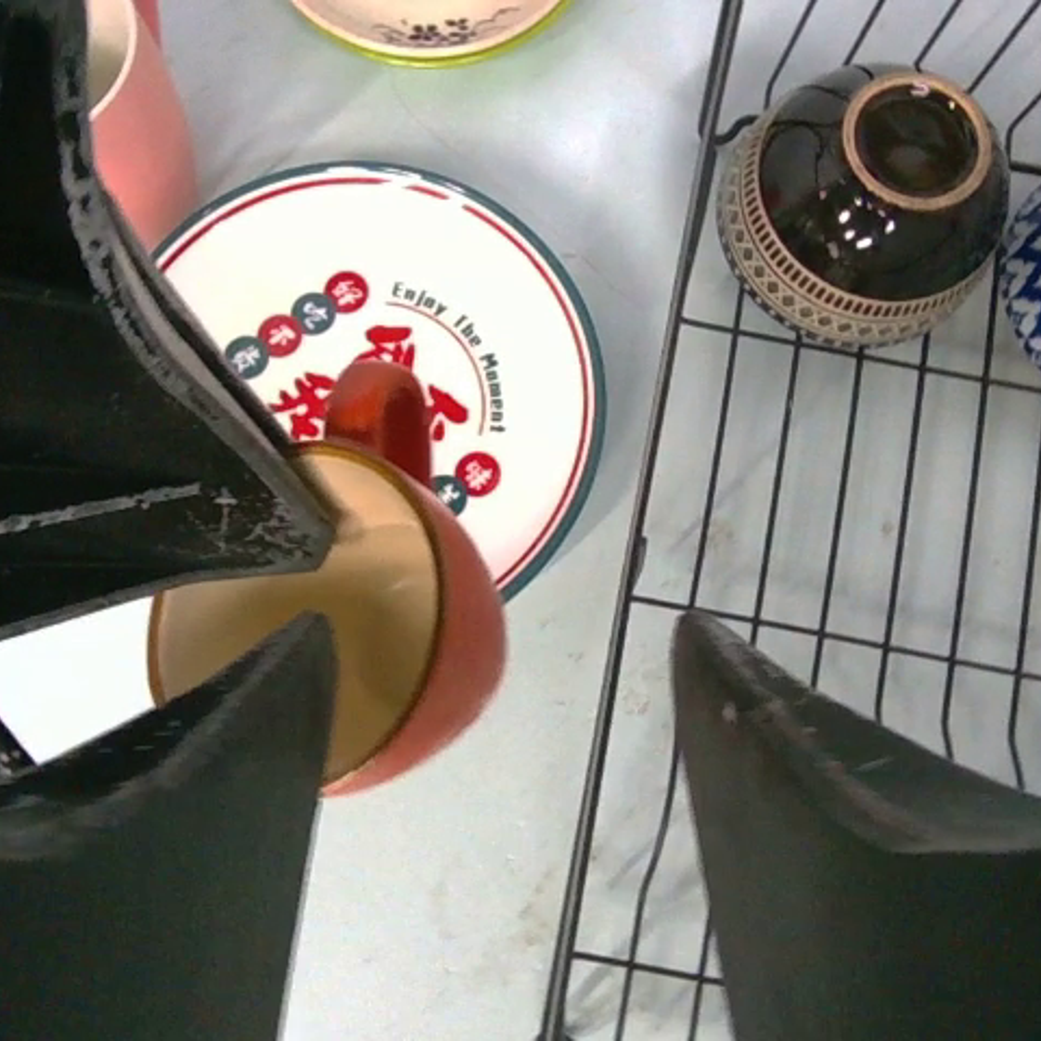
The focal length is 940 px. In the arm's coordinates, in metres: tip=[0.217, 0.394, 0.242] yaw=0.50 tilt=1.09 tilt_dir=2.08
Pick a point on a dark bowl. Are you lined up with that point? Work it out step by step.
Dark bowl: pixel (864, 176)
Spot straight below the gripper: (503, 645)
Gap right in the image ≈ 0.124 m
Gap up in the image ≈ 0.171 m
Image right, in the arm's axes = (cos(yaw), sin(yaw)) = (cos(0.50), sin(0.50)) = (0.878, 0.479)
Image up, in the arm's axes = (-sin(yaw), cos(yaw)) = (-0.479, 0.878)
Move = gap right × image right + gap up × image up = 0.124 × (0.878, 0.479) + 0.171 × (-0.479, 0.878) = (0.027, 0.210) m
Target = tip + move = (0.217, 0.394) + (0.027, 0.210) = (0.244, 0.604) m
Distance to move = √(0.027² + 0.210²) = 0.212 m
Lined up (within 0.02 m)? 0.212 ≥ 0.02, so no
